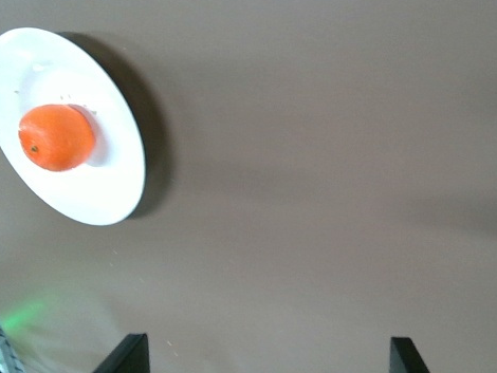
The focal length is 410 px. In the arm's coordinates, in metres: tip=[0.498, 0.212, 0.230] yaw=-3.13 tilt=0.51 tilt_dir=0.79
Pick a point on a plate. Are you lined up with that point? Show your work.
Plate: pixel (107, 187)
Where the gripper would land: (382, 154)
Gap right in the image ≈ -0.324 m
Gap up in the image ≈ -0.080 m
Image right, in the arm's axes = (cos(yaw), sin(yaw)) = (cos(-3.13), sin(-3.13)) = (-1.000, -0.012)
Image up, in the arm's axes = (-sin(yaw), cos(yaw)) = (0.012, -1.000)
Move = gap right × image right + gap up × image up = -0.324 × (-1.000, -0.012) + (-0.080) × (0.012, -1.000) = (0.323, 0.084) m
Target = tip + move = (0.498, 0.212) + (0.323, 0.084) = (0.821, 0.296) m
Length of the move = √(0.323² + 0.084²) = 0.334 m
Lined up (within 0.02 m)? 0.334 ≥ 0.02, so no
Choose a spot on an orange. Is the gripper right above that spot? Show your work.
Orange: pixel (56, 136)
Where the gripper would land: (382, 154)
Gap right in the image ≈ -0.329 m
Gap up in the image ≈ -0.004 m
Image right, in the arm's axes = (cos(yaw), sin(yaw)) = (cos(-3.13), sin(-3.13)) = (-1.000, -0.012)
Image up, in the arm's axes = (-sin(yaw), cos(yaw)) = (0.012, -1.000)
Move = gap right × image right + gap up × image up = -0.329 × (-1.000, -0.012) + (-0.004) × (0.012, -1.000) = (0.329, 0.008) m
Target = tip + move = (0.498, 0.212) + (0.329, 0.008) = (0.827, 0.220) m
Length of the move = √(0.329² + 0.008²) = 0.329 m
Lined up (within 0.02 m)? 0.329 ≥ 0.02, so no
